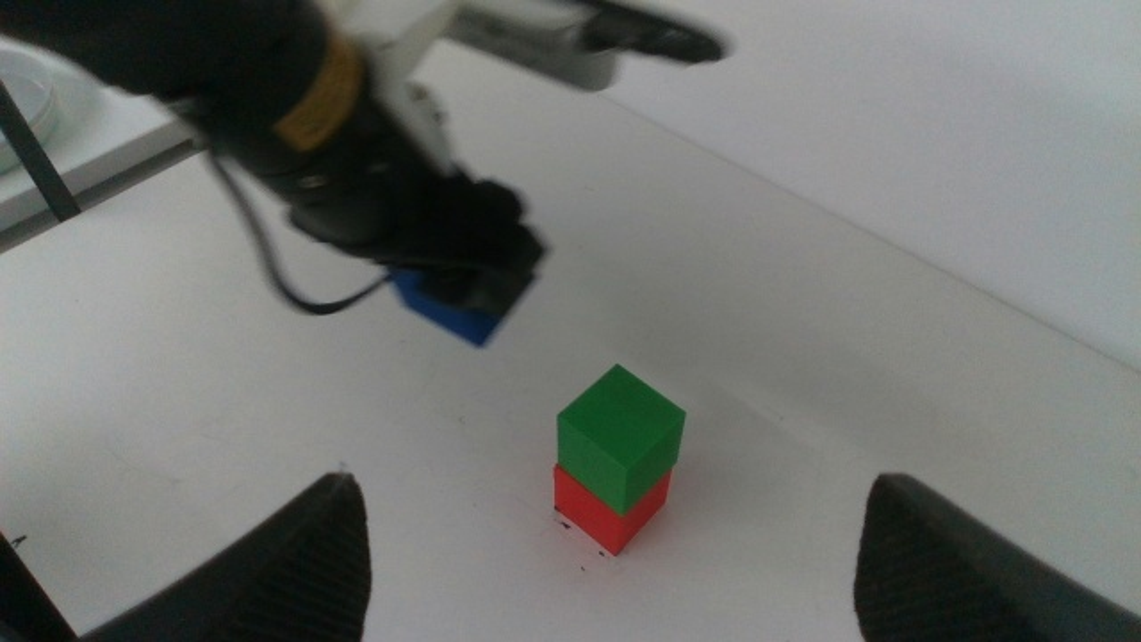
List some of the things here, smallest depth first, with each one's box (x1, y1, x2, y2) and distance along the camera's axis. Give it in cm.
1. green cube: [558, 366, 685, 515], 41.7 cm
2. red cube: [554, 465, 672, 555], 45.9 cm

